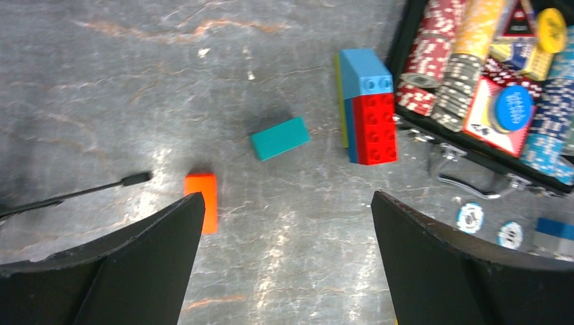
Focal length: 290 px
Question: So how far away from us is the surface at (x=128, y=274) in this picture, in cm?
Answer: 8.0

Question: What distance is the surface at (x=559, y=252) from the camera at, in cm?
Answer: 37.1

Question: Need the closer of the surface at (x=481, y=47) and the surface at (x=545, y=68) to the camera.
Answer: surface at (x=481, y=47)

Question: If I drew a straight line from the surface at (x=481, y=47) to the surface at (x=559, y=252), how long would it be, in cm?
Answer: 28.6

